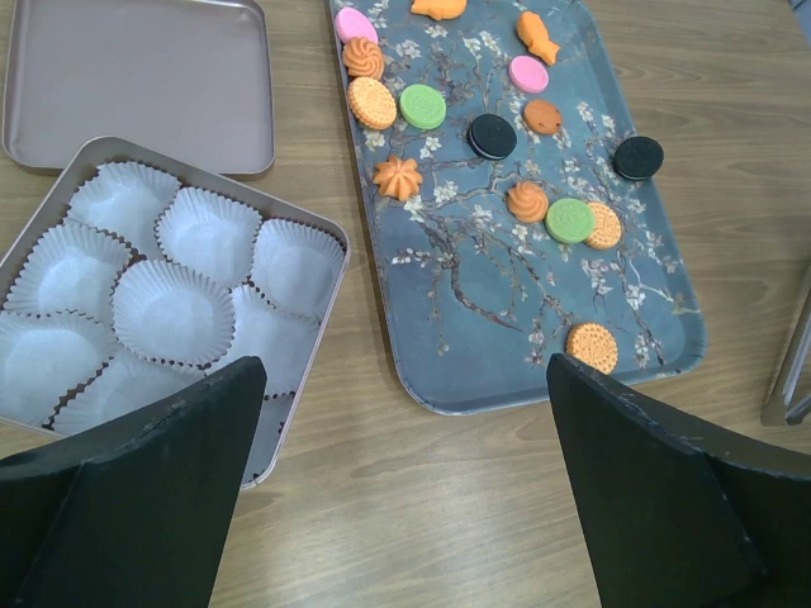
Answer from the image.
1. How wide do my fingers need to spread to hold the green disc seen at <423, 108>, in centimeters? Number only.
4.4
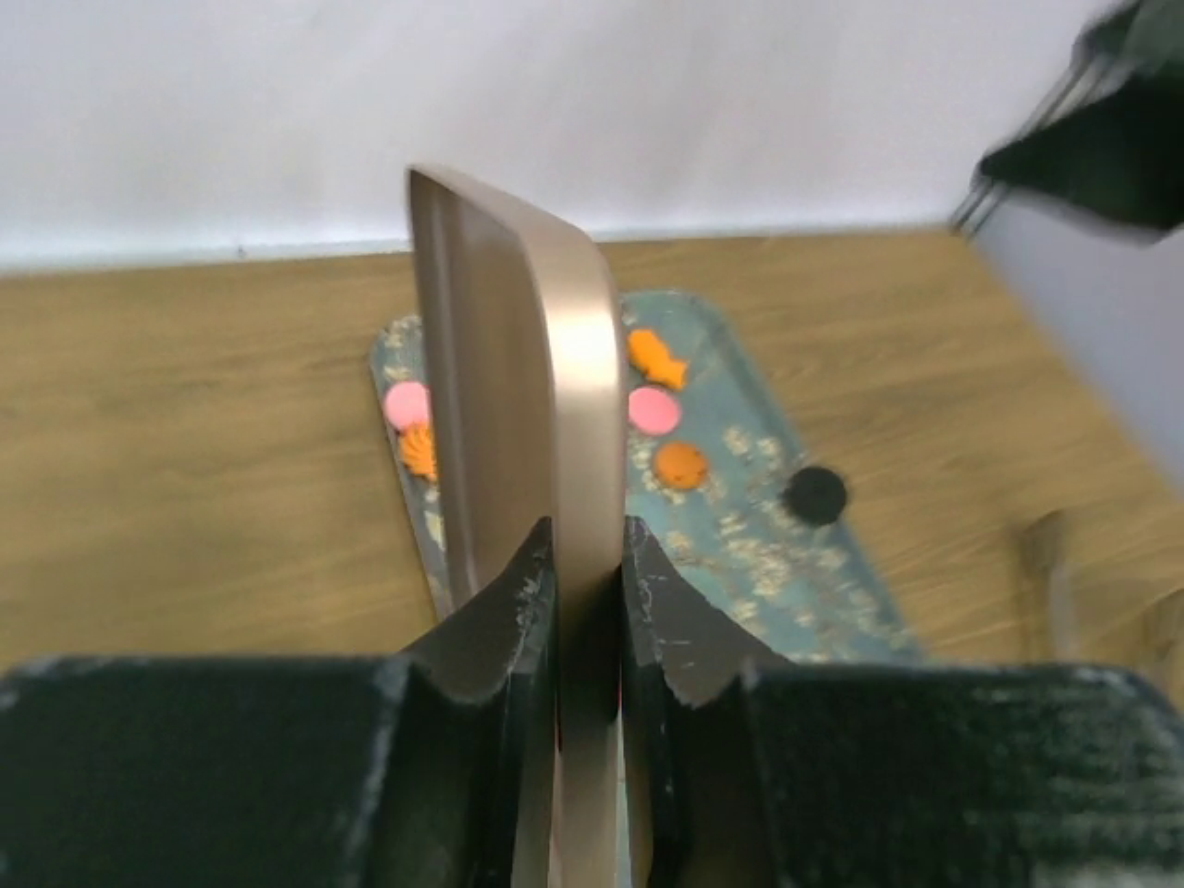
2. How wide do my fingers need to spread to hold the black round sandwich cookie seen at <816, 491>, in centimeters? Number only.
4.2
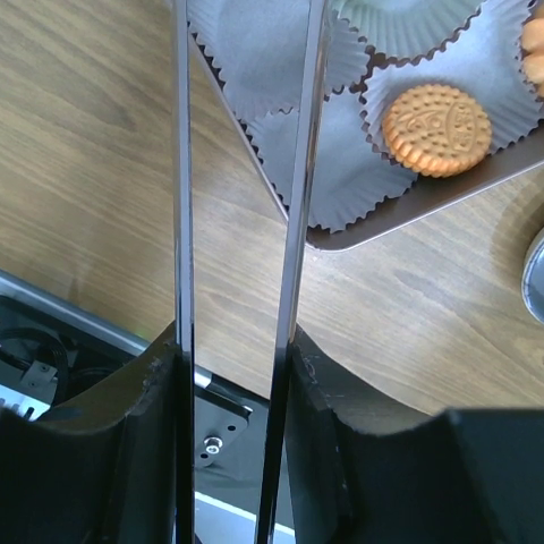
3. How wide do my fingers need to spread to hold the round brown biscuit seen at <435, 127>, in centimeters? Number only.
4.5
